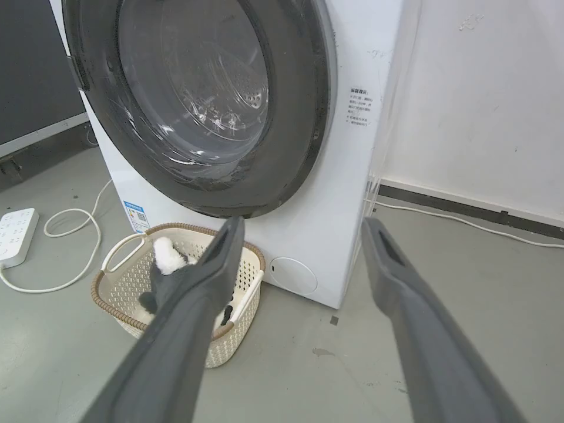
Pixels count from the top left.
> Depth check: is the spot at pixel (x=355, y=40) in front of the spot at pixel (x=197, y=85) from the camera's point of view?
Yes
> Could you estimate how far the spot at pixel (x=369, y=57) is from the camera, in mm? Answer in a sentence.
I'd estimate 333 mm.
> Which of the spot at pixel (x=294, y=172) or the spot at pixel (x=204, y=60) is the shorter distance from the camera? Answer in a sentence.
The spot at pixel (x=294, y=172) is the nearer one.
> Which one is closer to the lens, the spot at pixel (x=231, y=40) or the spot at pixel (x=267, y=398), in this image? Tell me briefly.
The spot at pixel (x=231, y=40), it seems.
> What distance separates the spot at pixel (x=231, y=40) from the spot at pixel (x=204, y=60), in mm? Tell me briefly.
Best guess: 69 mm.
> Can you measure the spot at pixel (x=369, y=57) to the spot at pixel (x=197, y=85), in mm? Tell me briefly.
Approximately 314 mm.
